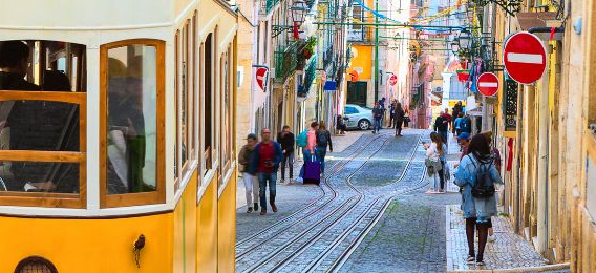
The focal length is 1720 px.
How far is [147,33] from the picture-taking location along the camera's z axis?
31.1 ft

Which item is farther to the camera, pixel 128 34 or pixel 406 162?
pixel 406 162

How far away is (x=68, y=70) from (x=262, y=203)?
57.1 feet

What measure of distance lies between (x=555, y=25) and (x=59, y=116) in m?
12.0

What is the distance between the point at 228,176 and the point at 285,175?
25909 millimetres

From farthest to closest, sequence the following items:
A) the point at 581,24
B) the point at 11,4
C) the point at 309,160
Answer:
the point at 309,160, the point at 581,24, the point at 11,4

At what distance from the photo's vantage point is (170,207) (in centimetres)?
968

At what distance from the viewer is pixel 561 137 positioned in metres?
19.5

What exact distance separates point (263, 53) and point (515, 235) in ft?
88.9

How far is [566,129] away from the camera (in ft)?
62.2

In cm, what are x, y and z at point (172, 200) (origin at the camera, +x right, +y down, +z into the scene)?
(-71, 36, 972)

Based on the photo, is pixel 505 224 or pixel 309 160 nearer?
pixel 505 224

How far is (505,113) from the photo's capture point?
96.2 feet

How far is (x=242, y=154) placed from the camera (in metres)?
26.3

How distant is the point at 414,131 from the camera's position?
215 feet

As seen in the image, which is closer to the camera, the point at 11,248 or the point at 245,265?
the point at 11,248

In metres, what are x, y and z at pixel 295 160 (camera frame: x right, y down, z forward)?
(-0.07, 0.61, 44.39)

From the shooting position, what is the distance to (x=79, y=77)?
9.37 m

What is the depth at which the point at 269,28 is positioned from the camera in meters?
52.6

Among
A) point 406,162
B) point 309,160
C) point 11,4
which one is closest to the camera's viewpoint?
point 11,4

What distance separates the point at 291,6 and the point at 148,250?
4964cm

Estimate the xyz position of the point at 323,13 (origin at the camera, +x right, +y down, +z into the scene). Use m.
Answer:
(1.03, -4.96, 69.53)

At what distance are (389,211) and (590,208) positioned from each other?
49.0 ft
